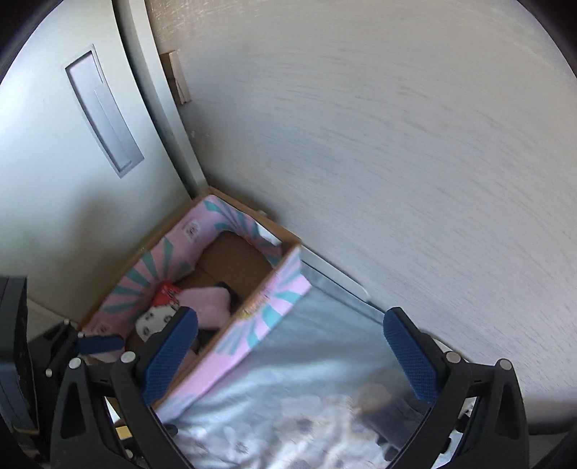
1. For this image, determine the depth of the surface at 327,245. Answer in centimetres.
roughly 27.6 centimetres
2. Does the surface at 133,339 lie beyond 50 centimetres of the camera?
no
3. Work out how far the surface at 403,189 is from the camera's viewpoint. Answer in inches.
roughly 5.5 inches
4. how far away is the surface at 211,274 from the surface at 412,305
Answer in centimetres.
roughly 29.7 centimetres
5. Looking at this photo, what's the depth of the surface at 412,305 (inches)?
roughly 8.7 inches
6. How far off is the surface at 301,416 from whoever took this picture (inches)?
roughly 9.2 inches
